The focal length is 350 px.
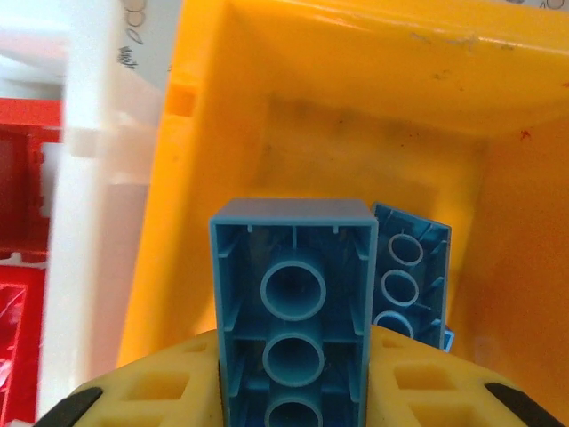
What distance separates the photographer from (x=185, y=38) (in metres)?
0.08

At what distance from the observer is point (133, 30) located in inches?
6.12

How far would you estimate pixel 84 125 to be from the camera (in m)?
0.08

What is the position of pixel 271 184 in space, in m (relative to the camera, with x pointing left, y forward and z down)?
(0.007, 0.153, -0.013)

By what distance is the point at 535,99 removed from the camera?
3.79 inches

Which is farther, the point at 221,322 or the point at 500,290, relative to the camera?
the point at 500,290

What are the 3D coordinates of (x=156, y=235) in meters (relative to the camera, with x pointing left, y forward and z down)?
(0.031, 0.081, 0.005)

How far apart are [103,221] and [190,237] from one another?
0.068ft

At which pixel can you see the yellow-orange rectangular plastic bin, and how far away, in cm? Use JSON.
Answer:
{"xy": [373, 72], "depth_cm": 10.0}

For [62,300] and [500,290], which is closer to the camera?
[62,300]

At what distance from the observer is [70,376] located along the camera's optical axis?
0.277 ft

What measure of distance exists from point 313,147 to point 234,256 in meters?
0.09

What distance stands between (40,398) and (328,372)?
0.234 ft

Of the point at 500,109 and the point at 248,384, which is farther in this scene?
the point at 500,109

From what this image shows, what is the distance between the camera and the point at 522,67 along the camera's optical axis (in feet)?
0.27

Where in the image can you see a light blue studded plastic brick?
(293,268)

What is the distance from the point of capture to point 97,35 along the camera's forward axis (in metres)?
0.08

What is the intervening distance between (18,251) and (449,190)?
17.2cm

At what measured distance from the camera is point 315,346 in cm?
7.0
